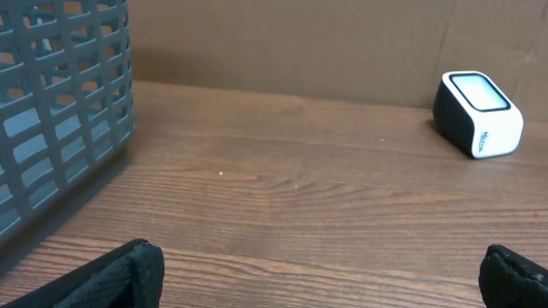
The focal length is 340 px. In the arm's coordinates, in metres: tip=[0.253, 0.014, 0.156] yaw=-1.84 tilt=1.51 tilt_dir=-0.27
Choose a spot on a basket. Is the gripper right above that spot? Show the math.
Basket: pixel (58, 88)
Where the gripper would land: below the image
Offset right in the image ≈ -0.204 m
Offset up in the image ≈ 0.182 m
Image right, in the arm's axes = (cos(yaw), sin(yaw)) = (cos(-1.84), sin(-1.84)) = (-0.266, -0.964)
Image up, in the arm's axes = (-sin(yaw), cos(yaw)) = (0.964, -0.266)
Move = offset right · image right + offset up · image up = -0.204 · (-0.266, -0.964) + 0.182 · (0.964, -0.266) = (0.230, 0.148) m
Target = tip + move = (0.253, 0.014) + (0.230, 0.148) = (0.483, 0.162) m
Length of the move = √(0.230² + 0.148²) = 0.274 m
Lined up (within 0.02 m)? 0.274 ≥ 0.02, so no
